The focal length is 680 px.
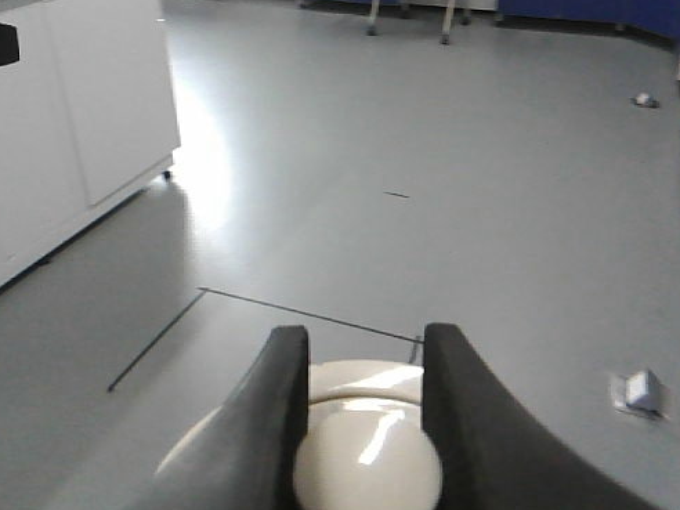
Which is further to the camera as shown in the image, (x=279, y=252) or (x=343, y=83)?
(x=343, y=83)

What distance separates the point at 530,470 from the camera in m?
0.076

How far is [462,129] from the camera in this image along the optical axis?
9.472 feet

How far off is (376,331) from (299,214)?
65.2cm

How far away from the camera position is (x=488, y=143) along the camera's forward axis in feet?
9.042

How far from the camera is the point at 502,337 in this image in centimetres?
171.5

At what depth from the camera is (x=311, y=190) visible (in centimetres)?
240.8

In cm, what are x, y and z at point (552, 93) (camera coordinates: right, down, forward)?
(103.5, -78.8, 325.8)

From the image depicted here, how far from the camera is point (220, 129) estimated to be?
2903mm

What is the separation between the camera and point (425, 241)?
2.105 meters

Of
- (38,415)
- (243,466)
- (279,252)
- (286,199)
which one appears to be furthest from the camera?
(286,199)

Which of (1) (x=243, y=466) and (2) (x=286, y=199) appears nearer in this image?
(1) (x=243, y=466)

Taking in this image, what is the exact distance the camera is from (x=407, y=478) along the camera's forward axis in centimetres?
9.2

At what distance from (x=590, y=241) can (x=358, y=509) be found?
2158mm

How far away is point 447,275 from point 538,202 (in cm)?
58.0

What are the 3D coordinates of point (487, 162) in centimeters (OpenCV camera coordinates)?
(56.7, -35.6, 258.8)

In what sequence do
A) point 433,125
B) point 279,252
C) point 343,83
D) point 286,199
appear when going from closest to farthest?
point 279,252, point 286,199, point 433,125, point 343,83

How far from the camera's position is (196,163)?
2605 millimetres

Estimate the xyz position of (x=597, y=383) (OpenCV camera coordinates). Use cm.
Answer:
(59.1, 29.4, 157.6)

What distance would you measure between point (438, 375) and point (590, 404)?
1551mm

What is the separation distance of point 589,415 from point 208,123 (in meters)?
2.047

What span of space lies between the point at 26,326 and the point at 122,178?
2.036 ft
